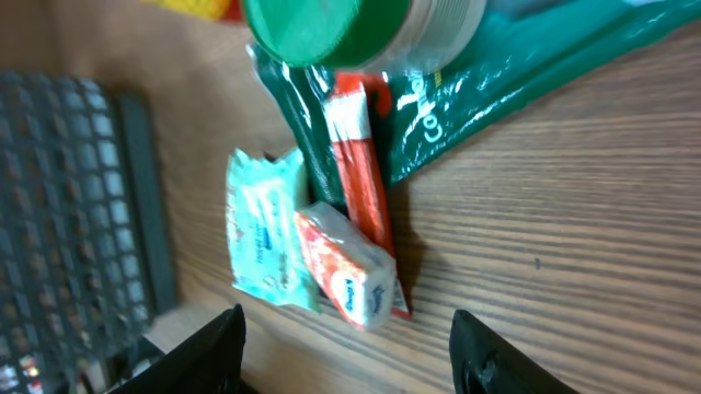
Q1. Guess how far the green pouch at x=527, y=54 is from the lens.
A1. 0.144 m

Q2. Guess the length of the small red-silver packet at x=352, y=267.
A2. 0.082 m

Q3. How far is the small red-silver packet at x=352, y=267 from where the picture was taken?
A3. 0.193 m

